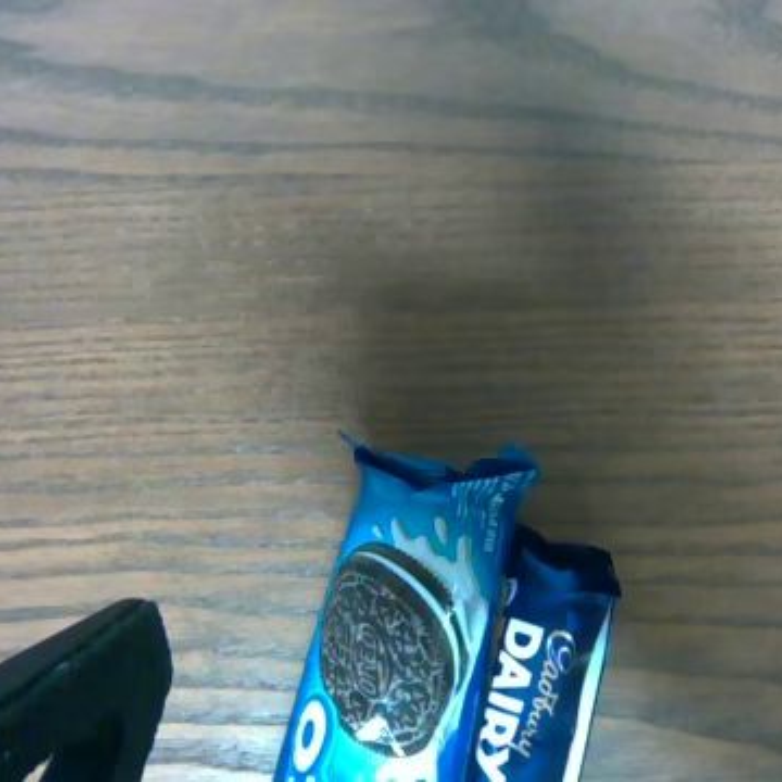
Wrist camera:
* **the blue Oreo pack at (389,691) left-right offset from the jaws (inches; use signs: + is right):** -0.9
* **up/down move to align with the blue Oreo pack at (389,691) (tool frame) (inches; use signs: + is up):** -2.5
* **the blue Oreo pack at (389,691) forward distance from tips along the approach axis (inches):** 1.8
